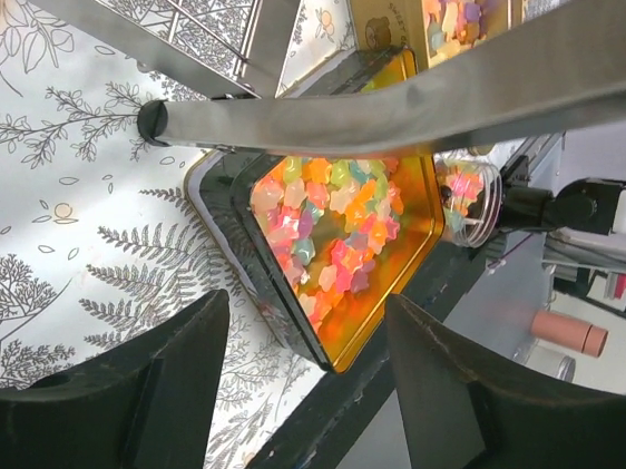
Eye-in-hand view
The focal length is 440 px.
Q1. The fern-printed table cover near 62,267 and the polished gold metal tray near 417,217: which one is nearer to the camera?
A1. The fern-printed table cover

Q2. How much more distant than the spot at 96,23 is the spot at 433,205? Round it. Say it as you would aloud.
A2. Twenty-three centimetres

Q3. Farther one, the spot at 319,462 or the spot at 106,137?
A3. The spot at 319,462

Q4. Which of the spot at 23,411 and the spot at 96,283 is at the front, depth-wise?
A4. The spot at 23,411

